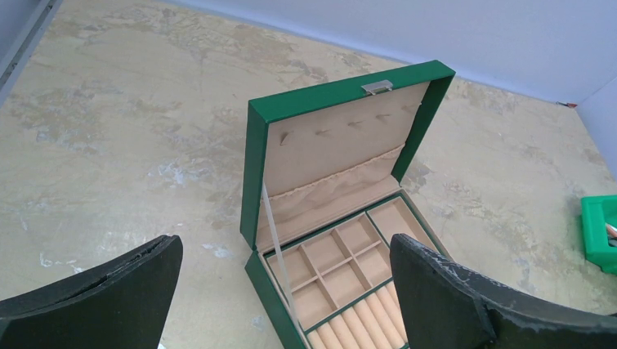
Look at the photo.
1. Compare the depth of pixel (533, 235) and the box at pixel (344, 229); which is closer to the camera?
[A] the box at pixel (344, 229) [B] pixel (533, 235)
A
2. how far away is pixel (270, 74) from the camera in this shot
[A] 60.2 centimeters [B] 43.0 centimeters [C] 84.3 centimeters [D] 30.7 centimeters
A
3. distance from camera to pixel (324, 298)?
[A] 37.8 centimeters [B] 19.1 centimeters [C] 74.8 centimeters
A
4. Let me know the depth of pixel (141, 284).
[A] 7.2 centimeters [B] 10.8 centimeters
B
5. how far behind pixel (20, 118), depth-wise, is pixel (481, 14)?
[A] 27.2 centimeters [B] 16.4 centimeters
A
6. How far does the camera sit from pixel (189, 45)?
[A] 109.7 centimeters [B] 58.0 centimeters
B
7. how far is it pixel (533, 235) to pixel (270, 74)
[A] 52.4 centimeters [B] 95.4 centimeters
A
